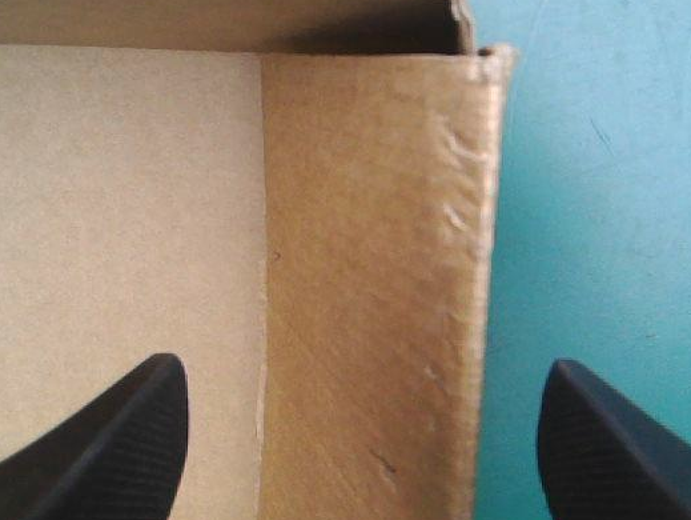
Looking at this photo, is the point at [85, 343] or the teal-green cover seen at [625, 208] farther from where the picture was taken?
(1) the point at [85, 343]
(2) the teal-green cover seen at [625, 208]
1
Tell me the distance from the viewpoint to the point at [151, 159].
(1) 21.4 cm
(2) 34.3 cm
1
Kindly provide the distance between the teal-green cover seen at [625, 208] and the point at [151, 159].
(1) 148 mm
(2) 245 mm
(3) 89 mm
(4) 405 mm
1
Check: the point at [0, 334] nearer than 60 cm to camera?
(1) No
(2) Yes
2
